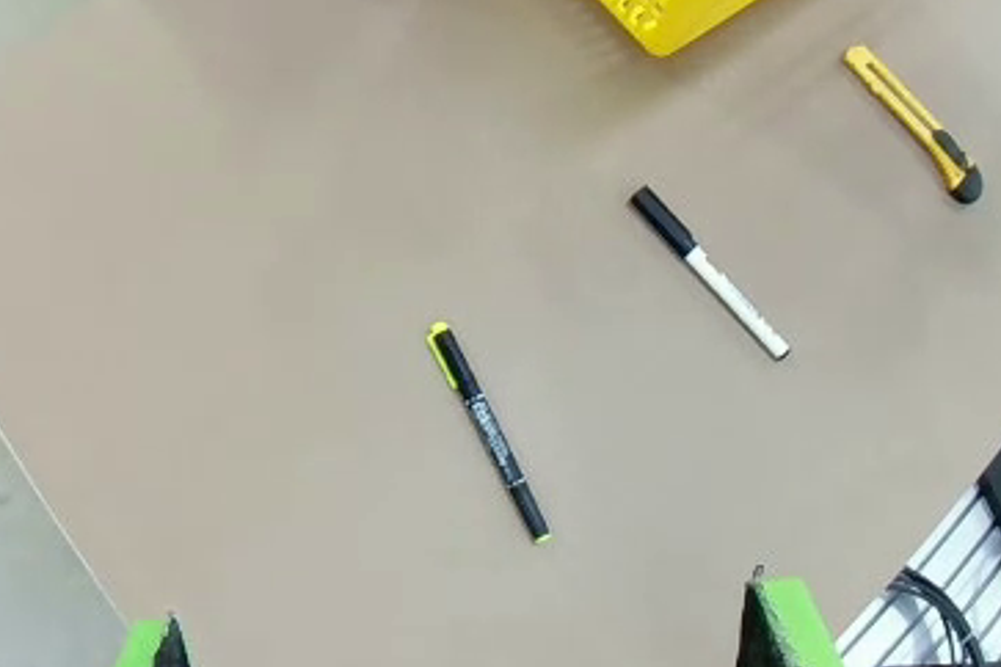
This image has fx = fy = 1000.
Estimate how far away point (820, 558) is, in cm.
55.1
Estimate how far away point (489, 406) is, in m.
0.549
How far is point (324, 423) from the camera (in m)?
0.539
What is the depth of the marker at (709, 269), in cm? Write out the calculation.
Real span ≈ 13.7 cm
Edge pixels: (637, 192), (787, 353)
Span in the image = √((787 − 637)² + (353 − 192)²) = 220 px
Depth = focal length × real span ÷ span in the image = 1000 × 13.7 ÷ 220 = 62.3 cm
